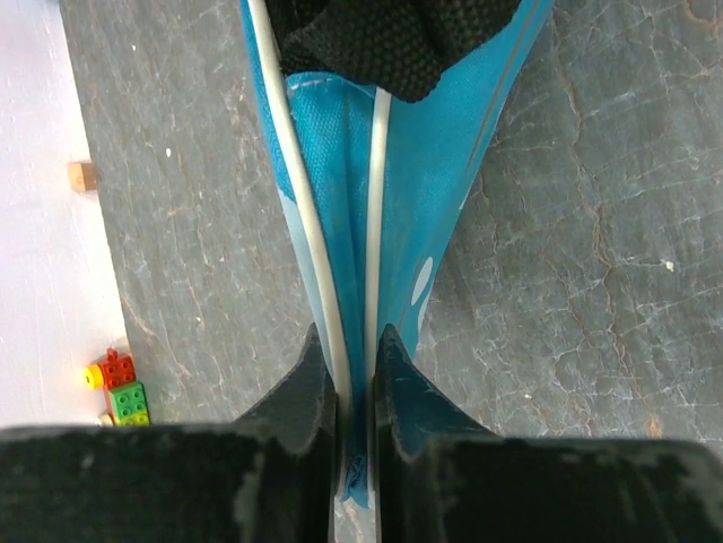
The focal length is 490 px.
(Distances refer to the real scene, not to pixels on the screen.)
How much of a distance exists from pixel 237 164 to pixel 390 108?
1.059 feet

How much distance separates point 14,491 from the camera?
0.102ft

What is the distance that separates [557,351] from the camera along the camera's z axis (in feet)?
0.877

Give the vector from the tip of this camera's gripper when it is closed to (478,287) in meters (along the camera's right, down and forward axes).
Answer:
(0.069, -0.009, 0.139)

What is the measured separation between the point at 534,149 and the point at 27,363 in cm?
54.9

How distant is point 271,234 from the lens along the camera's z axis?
15.15 inches

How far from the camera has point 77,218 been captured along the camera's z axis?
1.811ft

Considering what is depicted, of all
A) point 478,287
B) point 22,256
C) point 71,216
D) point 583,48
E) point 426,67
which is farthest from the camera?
point 71,216

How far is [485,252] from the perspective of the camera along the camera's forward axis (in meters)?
0.280

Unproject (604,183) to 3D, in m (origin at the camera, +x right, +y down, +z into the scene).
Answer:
(0.118, -0.042, 0.235)

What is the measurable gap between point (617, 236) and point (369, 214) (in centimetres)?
19.1

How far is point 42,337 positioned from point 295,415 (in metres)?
0.567

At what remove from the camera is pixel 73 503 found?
1.20 inches

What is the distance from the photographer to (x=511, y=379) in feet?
0.946

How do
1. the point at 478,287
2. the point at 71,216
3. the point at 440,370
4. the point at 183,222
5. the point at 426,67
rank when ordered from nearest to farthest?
1. the point at 426,67
2. the point at 478,287
3. the point at 440,370
4. the point at 183,222
5. the point at 71,216

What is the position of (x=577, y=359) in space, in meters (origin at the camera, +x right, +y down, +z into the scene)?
(0.117, 0.047, 0.262)

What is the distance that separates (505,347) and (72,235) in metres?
0.496

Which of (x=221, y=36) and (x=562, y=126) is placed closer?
(x=562, y=126)

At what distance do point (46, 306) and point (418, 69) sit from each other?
585 millimetres

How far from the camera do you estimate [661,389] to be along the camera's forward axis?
240mm

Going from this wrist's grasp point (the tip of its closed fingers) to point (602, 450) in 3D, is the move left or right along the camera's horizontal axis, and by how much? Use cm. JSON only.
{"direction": "right", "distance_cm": 1.7}

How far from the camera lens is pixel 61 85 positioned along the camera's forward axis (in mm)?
526

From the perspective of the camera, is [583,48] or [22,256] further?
[22,256]

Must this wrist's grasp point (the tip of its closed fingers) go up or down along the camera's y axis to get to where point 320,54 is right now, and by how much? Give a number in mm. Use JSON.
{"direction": "up", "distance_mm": 52}

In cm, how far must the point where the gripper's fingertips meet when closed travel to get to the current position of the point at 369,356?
4.1

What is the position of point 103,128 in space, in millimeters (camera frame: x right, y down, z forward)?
(-264, -146, 500)
